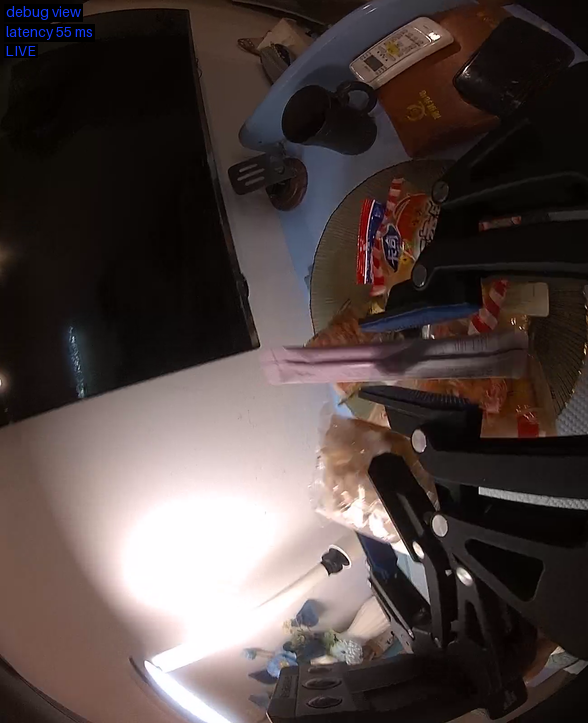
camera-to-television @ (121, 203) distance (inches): 7.7
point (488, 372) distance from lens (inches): 3.6
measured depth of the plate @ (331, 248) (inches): 10.4
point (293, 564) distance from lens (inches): 14.3
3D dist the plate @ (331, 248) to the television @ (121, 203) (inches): 8.5
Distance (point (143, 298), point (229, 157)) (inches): 13.2
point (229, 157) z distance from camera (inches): 14.6
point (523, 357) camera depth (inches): 3.3
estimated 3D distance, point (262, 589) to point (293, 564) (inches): 2.7
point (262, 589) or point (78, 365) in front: point (78, 365)
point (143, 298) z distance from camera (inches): 8.2
